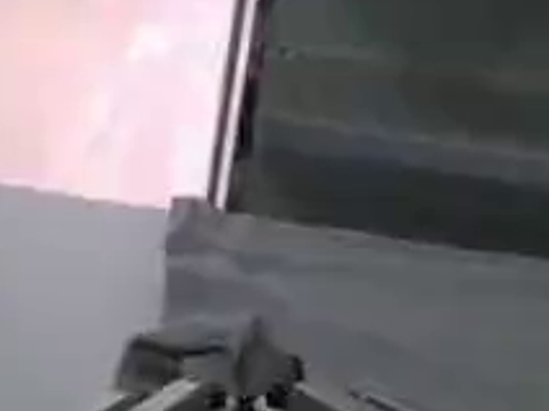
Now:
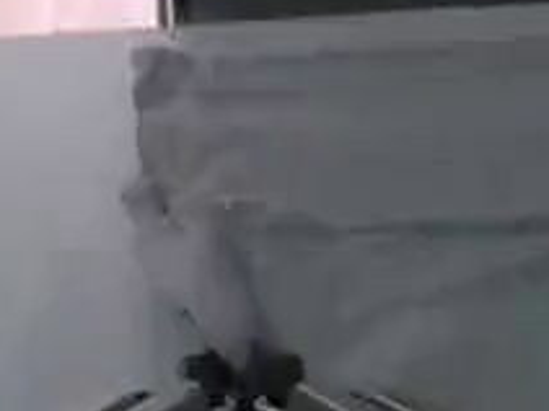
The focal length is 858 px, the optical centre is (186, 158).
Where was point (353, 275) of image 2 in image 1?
out of view
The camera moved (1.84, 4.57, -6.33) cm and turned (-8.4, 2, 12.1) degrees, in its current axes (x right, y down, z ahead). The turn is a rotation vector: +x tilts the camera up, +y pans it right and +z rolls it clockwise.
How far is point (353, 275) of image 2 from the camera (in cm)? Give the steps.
Match in image 1: out of view, so can't triangulate
Depth by eye ~ 27.8 cm
